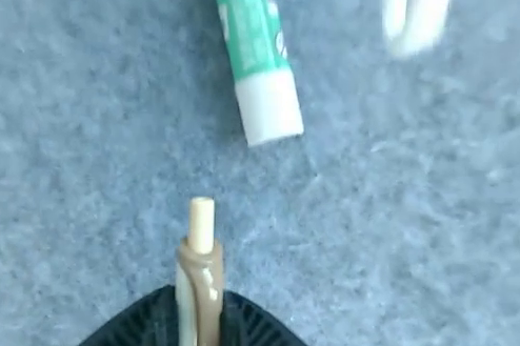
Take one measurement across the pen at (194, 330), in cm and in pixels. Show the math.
Real size ≈ 1.0 cm
Edges: (178, 330), (219, 331)
Size in the image = √((219 − 178)² + (331 − 330)²) = 41 px
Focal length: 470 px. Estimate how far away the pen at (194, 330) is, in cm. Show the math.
Depth = focal length × real size ÷ size in the image = 470 × 1.0 ÷ 41 = 11.5 cm
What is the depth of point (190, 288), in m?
0.117
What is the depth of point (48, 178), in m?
0.181
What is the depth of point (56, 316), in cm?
18.4
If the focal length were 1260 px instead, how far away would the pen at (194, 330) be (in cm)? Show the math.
Depth = focal length × real size ÷ size in the image = 1260 × 1.0 ÷ 41 = 30.7 cm
